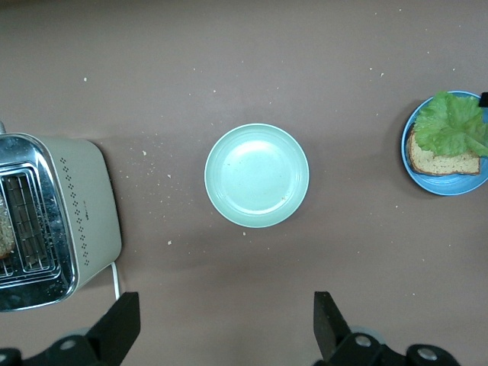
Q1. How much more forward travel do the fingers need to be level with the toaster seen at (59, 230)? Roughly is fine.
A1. 244 millimeters

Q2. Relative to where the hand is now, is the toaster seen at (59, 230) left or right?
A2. Left

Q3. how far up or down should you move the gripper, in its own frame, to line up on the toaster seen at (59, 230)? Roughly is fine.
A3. 21 millimeters down

